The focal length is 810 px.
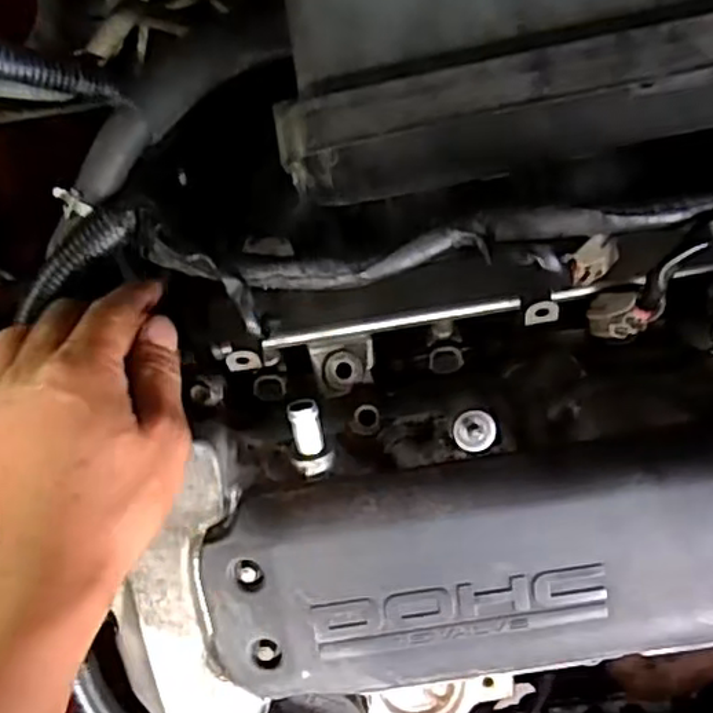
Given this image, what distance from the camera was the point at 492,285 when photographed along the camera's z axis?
41.4 cm

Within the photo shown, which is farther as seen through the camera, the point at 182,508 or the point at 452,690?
the point at 452,690

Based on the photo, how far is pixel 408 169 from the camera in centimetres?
42.9

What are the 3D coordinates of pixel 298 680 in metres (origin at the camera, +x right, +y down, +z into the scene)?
(-0.030, 0.167, 0.398)

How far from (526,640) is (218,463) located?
0.579ft

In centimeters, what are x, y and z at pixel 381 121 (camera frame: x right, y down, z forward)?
(1.0, -8.3, 31.0)

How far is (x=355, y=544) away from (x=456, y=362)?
0.374 ft

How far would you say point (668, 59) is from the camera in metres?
0.299

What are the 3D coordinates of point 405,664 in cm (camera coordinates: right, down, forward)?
(2.5, 15.6, 39.1)

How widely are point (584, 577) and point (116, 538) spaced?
21.6 centimetres

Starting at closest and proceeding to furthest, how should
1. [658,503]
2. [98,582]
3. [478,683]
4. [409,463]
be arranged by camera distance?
1. [98,582]
2. [658,503]
3. [409,463]
4. [478,683]

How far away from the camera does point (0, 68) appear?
44.1cm

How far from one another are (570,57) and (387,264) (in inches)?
4.90

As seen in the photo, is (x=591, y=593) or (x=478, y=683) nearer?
(x=591, y=593)

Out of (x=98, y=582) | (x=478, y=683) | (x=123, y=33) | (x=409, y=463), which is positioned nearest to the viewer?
(x=98, y=582)

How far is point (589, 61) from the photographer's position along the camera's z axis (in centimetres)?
30.1

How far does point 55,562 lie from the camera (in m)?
0.317

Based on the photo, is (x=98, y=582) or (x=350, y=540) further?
(x=350, y=540)

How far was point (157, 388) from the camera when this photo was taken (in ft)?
1.210

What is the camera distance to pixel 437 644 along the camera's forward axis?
1.274 ft

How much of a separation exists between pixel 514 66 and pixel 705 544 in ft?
0.748

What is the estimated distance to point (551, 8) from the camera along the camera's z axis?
31.5 centimetres

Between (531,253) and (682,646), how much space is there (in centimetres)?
21.3
